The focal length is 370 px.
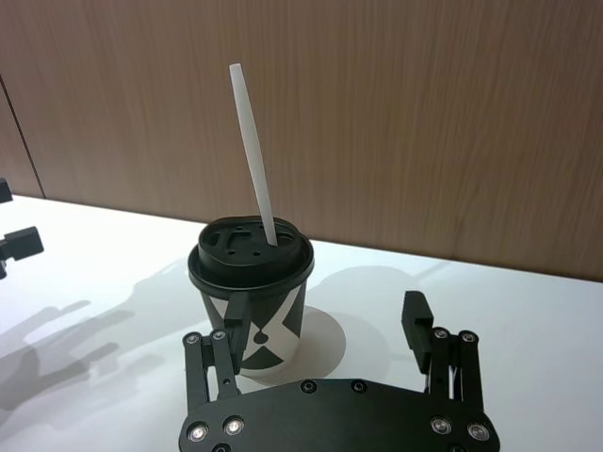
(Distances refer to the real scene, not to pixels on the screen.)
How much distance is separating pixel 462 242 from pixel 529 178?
9.0cm

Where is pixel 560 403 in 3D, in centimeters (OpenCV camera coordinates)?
(18.5, 12.7, 26.3)

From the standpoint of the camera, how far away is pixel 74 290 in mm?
369

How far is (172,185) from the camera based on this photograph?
1.566 feet

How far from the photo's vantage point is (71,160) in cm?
51.7

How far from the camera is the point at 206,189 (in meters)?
0.463

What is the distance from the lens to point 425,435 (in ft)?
0.320

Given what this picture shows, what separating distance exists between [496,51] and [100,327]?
40.9cm

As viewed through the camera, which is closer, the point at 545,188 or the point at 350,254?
the point at 545,188

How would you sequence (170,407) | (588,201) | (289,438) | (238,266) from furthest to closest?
1. (588,201)
2. (170,407)
3. (238,266)
4. (289,438)

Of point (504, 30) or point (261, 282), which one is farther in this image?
point (504, 30)

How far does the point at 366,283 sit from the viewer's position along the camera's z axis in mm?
373

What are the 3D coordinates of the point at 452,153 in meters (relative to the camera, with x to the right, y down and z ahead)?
(0.143, -0.068, 0.348)

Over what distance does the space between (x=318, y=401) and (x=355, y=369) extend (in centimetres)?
19.4

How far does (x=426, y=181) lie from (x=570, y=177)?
12.3 cm

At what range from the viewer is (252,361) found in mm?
262

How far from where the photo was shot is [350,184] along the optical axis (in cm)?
39.6

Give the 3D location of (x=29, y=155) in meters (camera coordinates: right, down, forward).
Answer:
(-0.401, -0.104, 0.544)

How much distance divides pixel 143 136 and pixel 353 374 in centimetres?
36.5

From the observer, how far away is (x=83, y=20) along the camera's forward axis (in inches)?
15.84

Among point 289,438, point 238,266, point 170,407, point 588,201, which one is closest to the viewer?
point 289,438

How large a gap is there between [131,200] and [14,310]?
0.207m

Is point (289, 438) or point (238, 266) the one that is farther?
point (238, 266)
